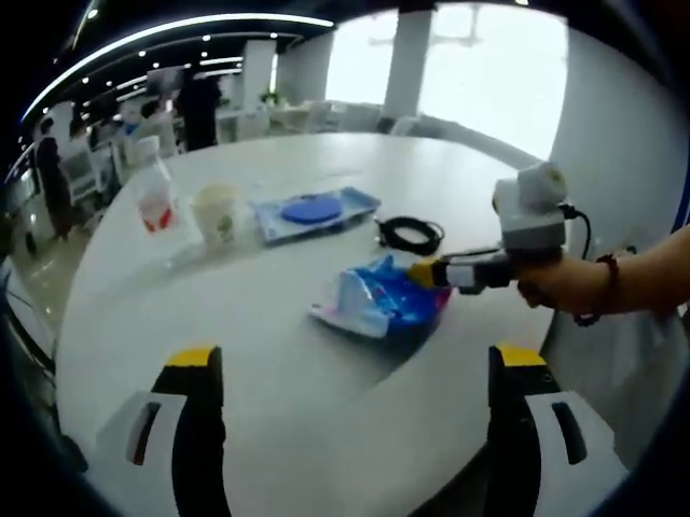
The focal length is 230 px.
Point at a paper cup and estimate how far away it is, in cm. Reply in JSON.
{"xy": [211, 204], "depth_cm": 23.7}
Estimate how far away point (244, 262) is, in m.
0.276
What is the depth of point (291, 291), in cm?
25.1
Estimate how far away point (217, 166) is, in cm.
58.1
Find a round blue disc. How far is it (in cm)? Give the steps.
Position in the image: (313, 209)
Endpoints: (281, 213), (341, 206)
Size in pixels = sqrt((341 - 281)^2 + (213 - 206)^2) = 60 px
True size: about 10.5 cm
Distance from the camera = focal length * true size / size in pixels = 230 * 10.5 / 60 = 40.2 cm
